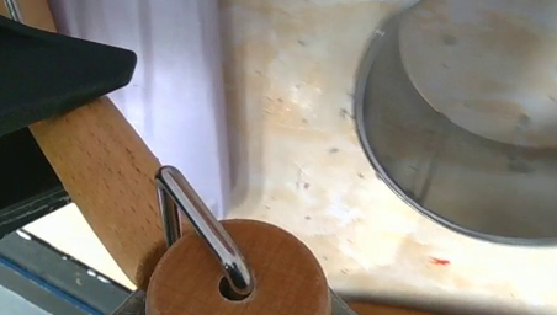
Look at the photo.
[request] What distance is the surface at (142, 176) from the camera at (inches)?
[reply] 5.0 in
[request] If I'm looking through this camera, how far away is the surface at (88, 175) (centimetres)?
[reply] 12.9 cm
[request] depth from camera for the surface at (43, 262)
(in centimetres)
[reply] 38.1 cm
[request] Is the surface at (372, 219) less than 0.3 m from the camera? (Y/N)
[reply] Y
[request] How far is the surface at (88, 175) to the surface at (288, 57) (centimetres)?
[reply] 7.4 cm
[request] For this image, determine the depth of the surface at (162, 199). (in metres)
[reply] 0.116 m
